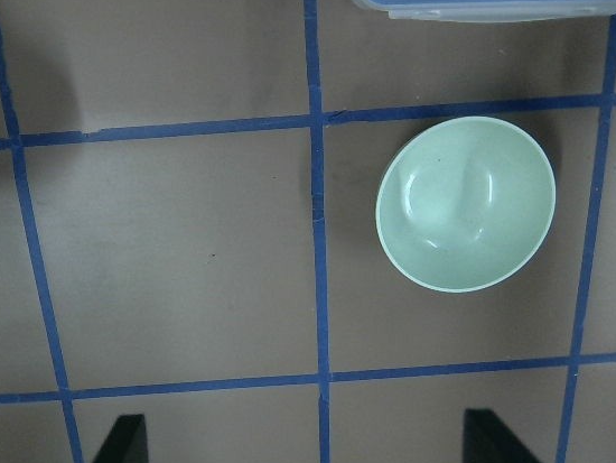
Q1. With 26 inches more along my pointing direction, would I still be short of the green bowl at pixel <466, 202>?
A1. Nope

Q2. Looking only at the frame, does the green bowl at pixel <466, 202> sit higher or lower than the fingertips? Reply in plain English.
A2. In the frame, the green bowl at pixel <466, 202> appears higher than the fingertips.

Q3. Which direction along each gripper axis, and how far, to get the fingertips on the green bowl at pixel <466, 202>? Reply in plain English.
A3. The TCP reaches the green bowl at pixel <466, 202> after a tool-frame translation of 15.9 centimetres right, 5.4 centimetres up and 28.8 centimetres forward.

